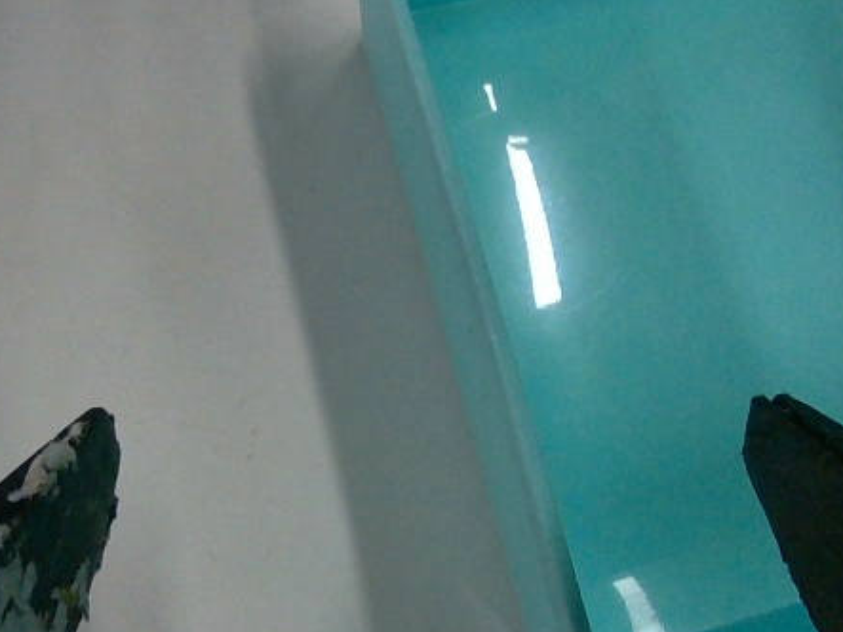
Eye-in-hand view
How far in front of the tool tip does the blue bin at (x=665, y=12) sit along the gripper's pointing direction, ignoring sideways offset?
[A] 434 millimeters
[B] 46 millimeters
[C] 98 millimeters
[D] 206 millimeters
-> [D] 206 millimeters
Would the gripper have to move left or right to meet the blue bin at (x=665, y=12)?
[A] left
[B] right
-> [B] right
